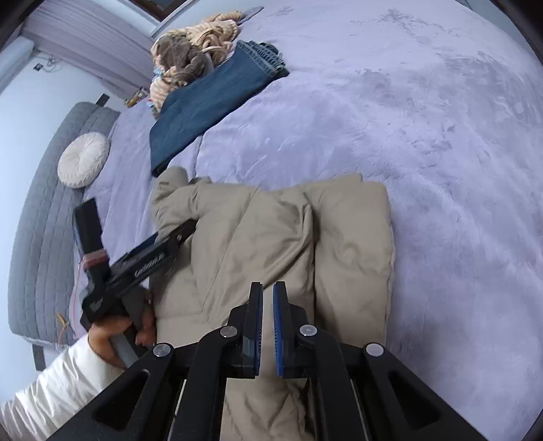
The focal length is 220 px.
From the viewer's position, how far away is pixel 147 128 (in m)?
0.67

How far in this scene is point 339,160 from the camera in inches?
9.89

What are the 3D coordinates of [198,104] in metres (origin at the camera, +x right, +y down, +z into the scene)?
(-0.190, -0.310, 0.495)

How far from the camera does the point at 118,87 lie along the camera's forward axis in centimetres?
143.9

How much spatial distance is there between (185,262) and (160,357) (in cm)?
15.5

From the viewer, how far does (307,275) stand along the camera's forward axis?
0.497 ft

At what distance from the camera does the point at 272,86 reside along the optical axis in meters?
0.39

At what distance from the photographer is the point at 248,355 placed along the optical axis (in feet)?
0.21

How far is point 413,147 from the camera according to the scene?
20.5cm

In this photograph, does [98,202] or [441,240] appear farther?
[98,202]

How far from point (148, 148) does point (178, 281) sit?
601 millimetres

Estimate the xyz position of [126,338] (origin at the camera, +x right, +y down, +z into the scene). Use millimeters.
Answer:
(-152, 121, 164)

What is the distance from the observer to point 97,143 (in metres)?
0.89

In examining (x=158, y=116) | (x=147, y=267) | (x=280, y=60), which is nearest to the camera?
(x=147, y=267)

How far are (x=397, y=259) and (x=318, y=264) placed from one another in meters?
0.09

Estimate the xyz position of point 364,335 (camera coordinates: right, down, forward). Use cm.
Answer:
(6.4, 7.7, 12.3)

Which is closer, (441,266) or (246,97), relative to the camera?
(441,266)

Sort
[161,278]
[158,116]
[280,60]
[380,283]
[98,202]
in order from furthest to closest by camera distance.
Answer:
[98,202] > [158,116] > [280,60] > [161,278] > [380,283]

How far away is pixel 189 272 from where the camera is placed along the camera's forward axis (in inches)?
7.65

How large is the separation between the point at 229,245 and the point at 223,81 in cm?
48.1

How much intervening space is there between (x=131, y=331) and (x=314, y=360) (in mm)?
208

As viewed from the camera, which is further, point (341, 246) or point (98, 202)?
point (98, 202)

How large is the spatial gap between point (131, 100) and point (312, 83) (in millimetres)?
2034
